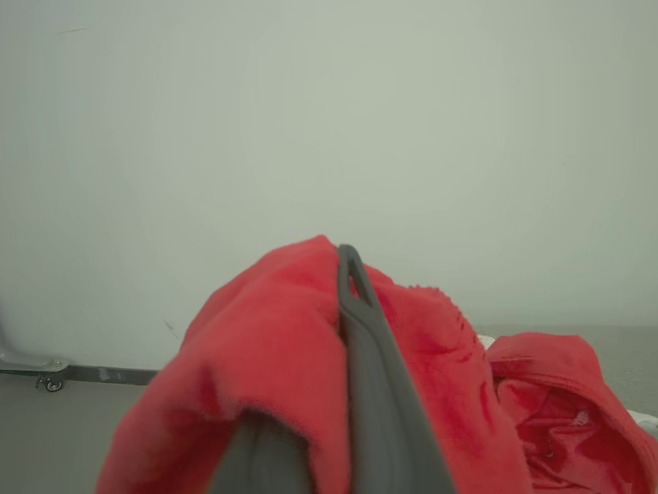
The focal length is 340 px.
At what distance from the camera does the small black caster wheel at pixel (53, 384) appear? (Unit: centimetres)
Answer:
About 87.2 centimetres.
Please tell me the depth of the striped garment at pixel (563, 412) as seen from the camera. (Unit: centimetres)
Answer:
The camera is 23.7 centimetres from the striped garment at pixel (563, 412).
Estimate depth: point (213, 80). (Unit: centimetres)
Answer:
I'd say 71.1 centimetres.
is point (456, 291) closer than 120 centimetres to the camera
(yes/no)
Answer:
yes
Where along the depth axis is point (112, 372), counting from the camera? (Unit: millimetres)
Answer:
Somewhere near 920 millimetres.
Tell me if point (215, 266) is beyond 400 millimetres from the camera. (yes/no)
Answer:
yes
